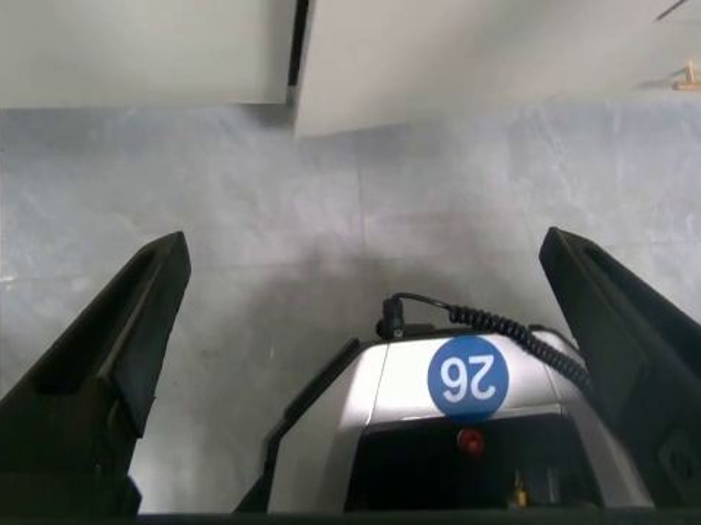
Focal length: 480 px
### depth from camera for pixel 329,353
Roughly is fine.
That's 77 cm.

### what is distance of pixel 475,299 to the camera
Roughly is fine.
It's about 83 cm away.

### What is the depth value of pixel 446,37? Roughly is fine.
The camera is 52 cm from pixel 446,37.

